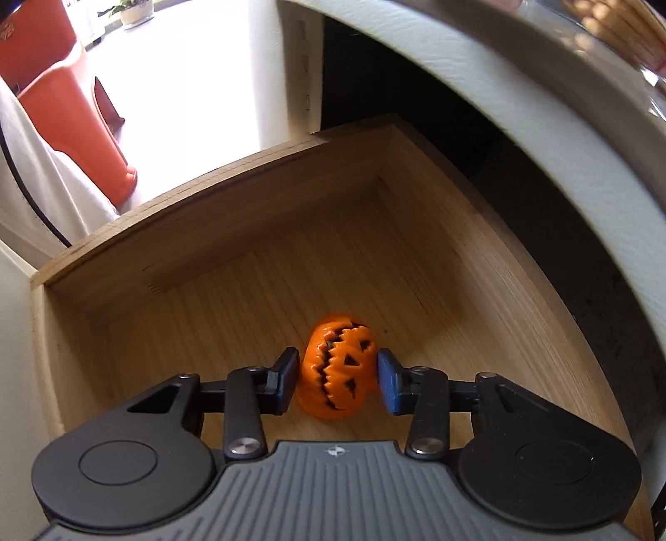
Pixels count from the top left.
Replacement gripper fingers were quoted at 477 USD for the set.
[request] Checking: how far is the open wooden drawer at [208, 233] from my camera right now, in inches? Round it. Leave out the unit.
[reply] 6
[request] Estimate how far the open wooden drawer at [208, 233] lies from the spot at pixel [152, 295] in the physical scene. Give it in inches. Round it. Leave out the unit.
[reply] 2
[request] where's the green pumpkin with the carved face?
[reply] The pumpkin is orange, not green, and it's between the gripper's fingertips.
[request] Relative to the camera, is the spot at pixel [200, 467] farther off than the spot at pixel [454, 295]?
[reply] no
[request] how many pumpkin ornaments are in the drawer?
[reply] There is one pumpkin ornament.
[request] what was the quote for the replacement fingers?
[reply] 477 USD
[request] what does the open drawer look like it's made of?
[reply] It looks like it's made of wood.
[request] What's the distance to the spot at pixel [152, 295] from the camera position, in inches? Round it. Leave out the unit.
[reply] 7
